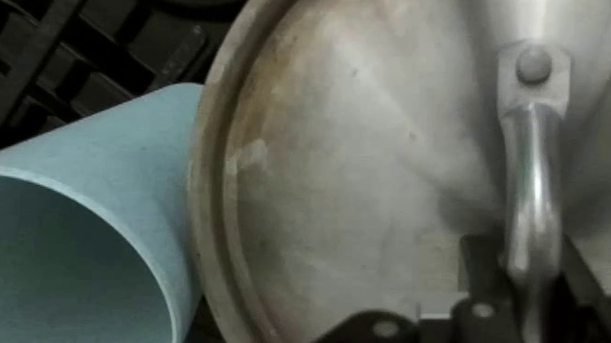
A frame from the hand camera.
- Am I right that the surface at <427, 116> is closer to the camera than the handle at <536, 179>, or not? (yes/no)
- no
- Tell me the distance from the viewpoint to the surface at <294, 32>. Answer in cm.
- 18.1 centimetres
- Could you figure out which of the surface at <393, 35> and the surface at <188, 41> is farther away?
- the surface at <188, 41>
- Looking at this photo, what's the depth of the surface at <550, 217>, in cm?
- 14.4 centimetres
